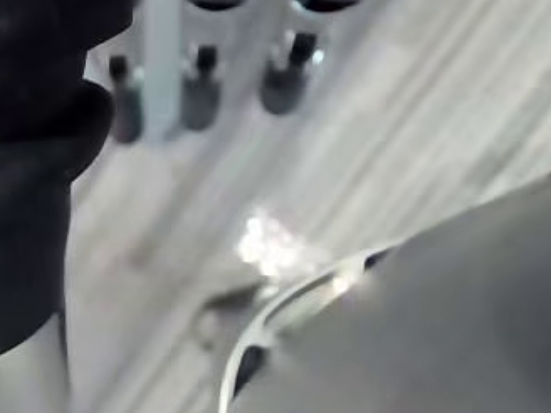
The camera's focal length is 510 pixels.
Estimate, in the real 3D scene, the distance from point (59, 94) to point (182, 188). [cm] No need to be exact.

63 cm

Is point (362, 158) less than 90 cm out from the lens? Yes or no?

yes

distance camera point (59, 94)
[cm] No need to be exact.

6 cm

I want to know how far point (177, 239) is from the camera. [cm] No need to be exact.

67 cm

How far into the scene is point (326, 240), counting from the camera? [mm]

630 mm

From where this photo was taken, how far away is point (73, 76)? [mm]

57 mm

